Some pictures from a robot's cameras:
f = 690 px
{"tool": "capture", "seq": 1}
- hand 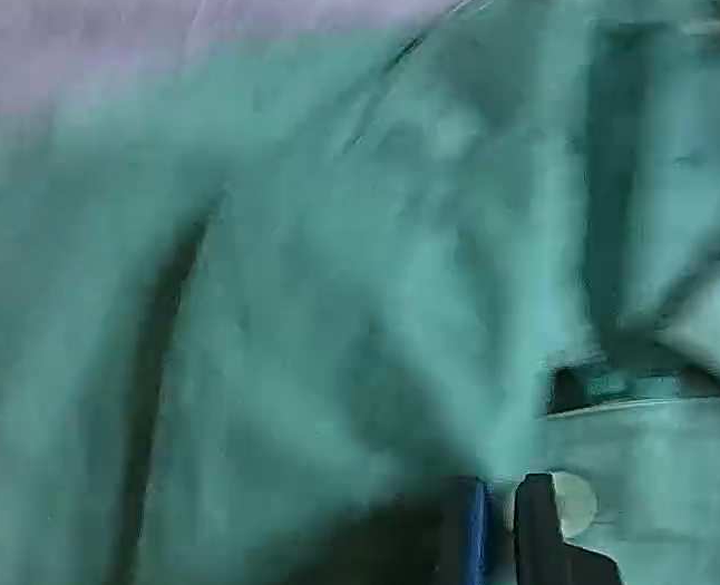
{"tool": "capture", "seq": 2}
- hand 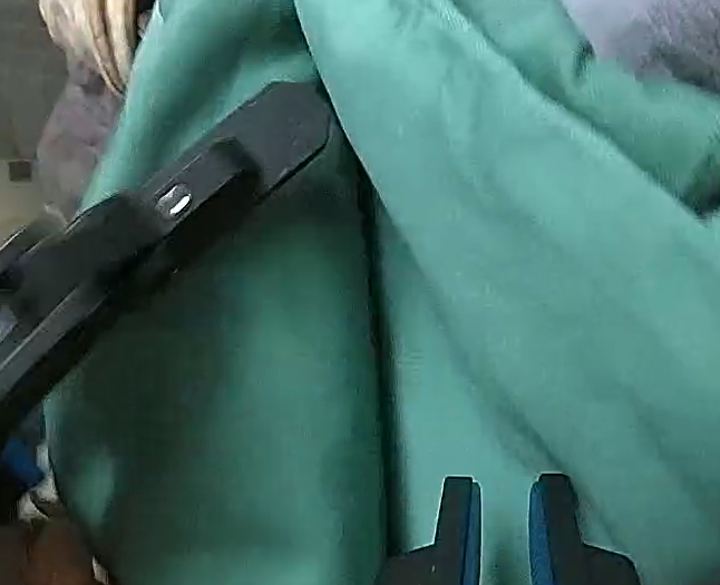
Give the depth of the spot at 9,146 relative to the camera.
That's 1763 mm.

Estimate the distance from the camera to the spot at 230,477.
The camera is 136 mm from the spot at 230,477.

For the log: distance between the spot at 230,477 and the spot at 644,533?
Roughly 83 mm in a straight line.

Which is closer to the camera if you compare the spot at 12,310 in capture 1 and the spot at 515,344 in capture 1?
Going with the spot at 515,344 in capture 1.

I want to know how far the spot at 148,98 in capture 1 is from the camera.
Roughly 227 mm.

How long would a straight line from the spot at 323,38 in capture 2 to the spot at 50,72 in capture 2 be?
Somewhere around 1736 mm.

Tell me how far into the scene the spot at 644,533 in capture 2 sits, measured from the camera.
I'd estimate 91 mm.

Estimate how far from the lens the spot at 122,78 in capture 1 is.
The camera is 238 mm from the spot at 122,78 in capture 1.

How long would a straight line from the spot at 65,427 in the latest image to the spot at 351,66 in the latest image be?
approx 99 mm

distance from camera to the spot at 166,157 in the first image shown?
The camera is 210 mm from the spot at 166,157 in the first image shown.

